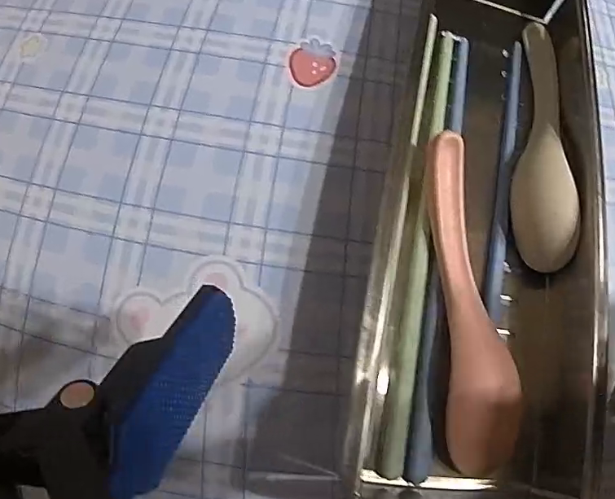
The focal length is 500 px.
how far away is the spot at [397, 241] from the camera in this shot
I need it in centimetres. 17.7 cm.
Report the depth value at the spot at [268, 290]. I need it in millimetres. Its depth is about 210 mm.
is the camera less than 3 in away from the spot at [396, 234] no
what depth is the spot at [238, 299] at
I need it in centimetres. Maybe 20.8 cm.
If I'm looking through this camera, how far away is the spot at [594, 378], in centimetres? The depth is 16.5 cm.
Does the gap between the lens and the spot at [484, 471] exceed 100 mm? yes
